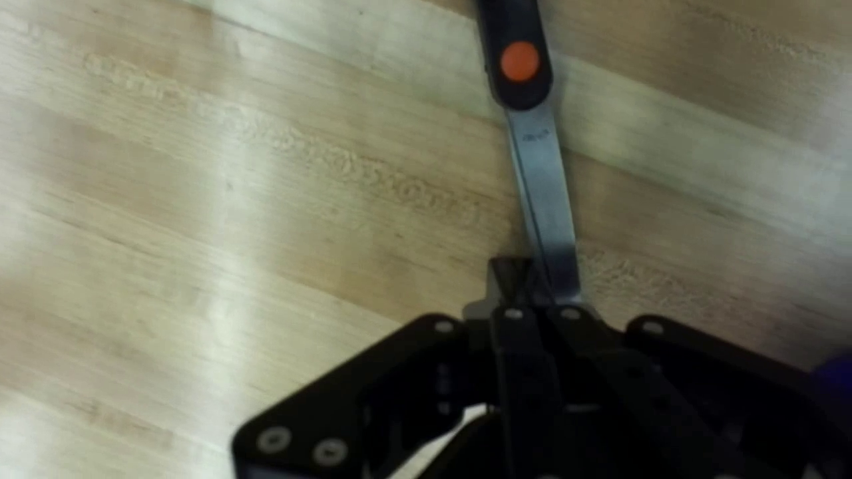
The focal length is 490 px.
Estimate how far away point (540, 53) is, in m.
0.144
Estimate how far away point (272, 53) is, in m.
0.166
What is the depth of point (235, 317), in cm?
18.9
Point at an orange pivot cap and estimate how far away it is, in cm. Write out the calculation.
Location: (519, 60)
Edge pixels: (520, 41), (520, 82)
Size in pixels = 82 − 41 = 41 px
Real size ≈ 1.1 cm
Distance = focal length × real size / size in pixels = 490 × 1.1 / 41 = 13.1 cm
